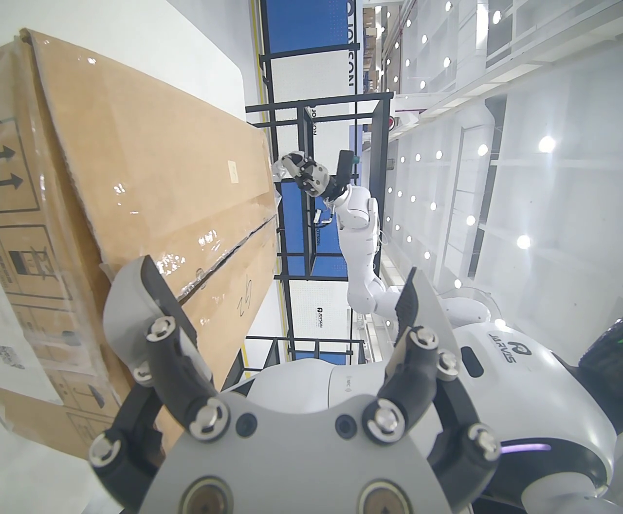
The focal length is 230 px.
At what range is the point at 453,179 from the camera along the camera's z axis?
4.519m

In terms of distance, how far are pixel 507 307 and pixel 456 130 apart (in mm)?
3476

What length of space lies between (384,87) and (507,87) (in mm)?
2177

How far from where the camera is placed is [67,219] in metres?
0.078

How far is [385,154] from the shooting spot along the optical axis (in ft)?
3.140

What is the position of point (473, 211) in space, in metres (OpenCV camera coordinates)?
(3.303, -0.925, 4.261)

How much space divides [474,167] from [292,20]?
3.937 metres

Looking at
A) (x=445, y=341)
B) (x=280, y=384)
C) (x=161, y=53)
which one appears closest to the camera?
(x=445, y=341)

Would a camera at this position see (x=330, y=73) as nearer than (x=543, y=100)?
Yes

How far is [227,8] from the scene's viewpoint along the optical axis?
6.053ft

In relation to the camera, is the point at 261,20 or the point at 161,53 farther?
the point at 261,20

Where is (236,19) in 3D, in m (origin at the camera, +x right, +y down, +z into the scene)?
(-0.571, -2.245, 2.018)

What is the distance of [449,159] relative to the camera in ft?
15.133

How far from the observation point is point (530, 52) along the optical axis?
2963mm

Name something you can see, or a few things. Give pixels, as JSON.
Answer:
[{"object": "box", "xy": [160, 159]}]

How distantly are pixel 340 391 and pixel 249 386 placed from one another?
0.228 metres

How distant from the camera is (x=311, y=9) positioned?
2316mm

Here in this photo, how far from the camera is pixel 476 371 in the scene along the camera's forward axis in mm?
367
